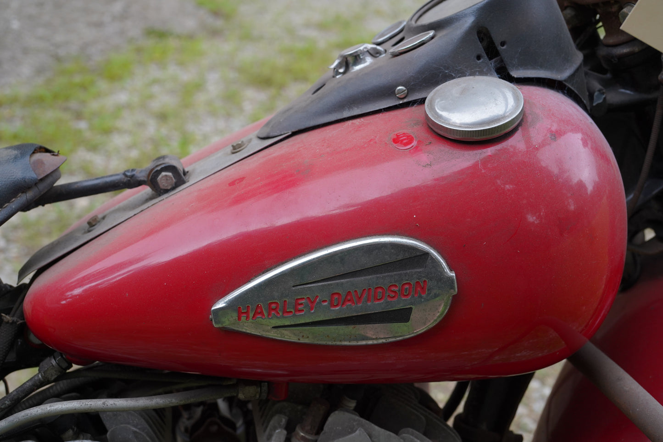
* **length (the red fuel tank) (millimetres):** 527
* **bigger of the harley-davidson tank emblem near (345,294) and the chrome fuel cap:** harley-davidson tank emblem
